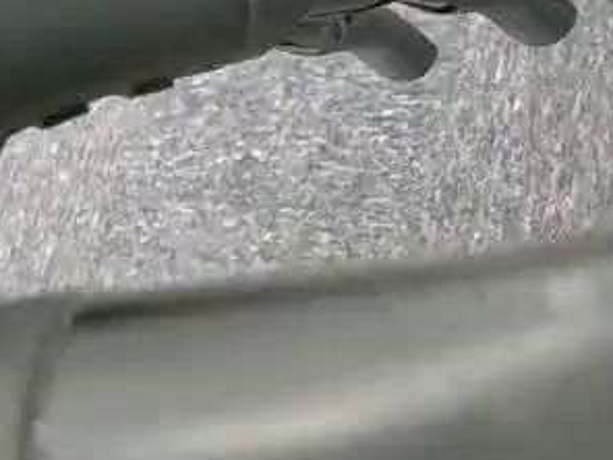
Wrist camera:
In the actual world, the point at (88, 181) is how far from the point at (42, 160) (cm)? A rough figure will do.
~12 cm.
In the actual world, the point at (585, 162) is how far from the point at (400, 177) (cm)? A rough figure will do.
~21 cm.
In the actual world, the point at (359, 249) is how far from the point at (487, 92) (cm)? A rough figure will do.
~21 cm.
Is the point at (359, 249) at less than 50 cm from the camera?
No.
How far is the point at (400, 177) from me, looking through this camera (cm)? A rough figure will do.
~92 cm.
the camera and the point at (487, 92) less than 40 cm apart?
No.
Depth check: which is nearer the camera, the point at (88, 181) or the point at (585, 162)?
The point at (585, 162).
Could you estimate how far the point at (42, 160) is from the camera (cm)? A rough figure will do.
~137 cm.
